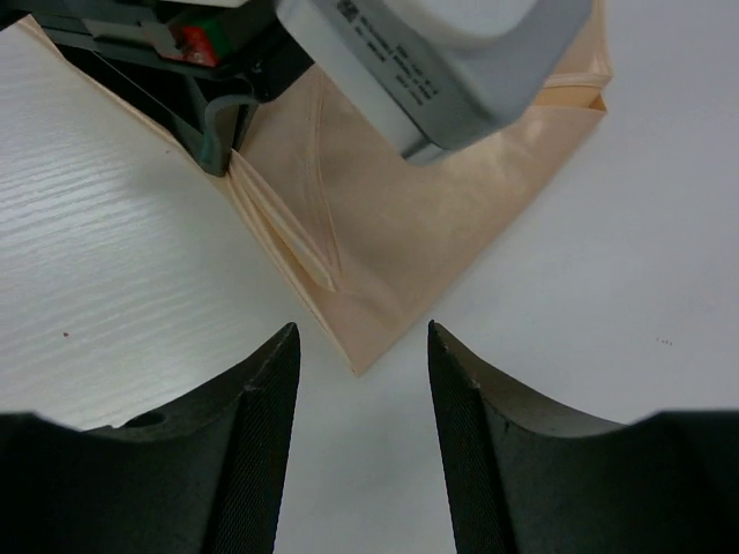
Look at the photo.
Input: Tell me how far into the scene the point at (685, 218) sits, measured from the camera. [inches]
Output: roughly 12.3 in
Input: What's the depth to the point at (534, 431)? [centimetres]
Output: roughly 7.2 cm
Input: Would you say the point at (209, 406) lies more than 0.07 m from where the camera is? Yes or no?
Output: yes
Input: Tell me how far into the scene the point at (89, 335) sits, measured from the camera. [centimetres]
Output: roughly 20.3 cm
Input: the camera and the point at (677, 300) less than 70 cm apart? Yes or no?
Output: yes
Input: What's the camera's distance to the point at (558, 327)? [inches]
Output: roughly 10.8 in
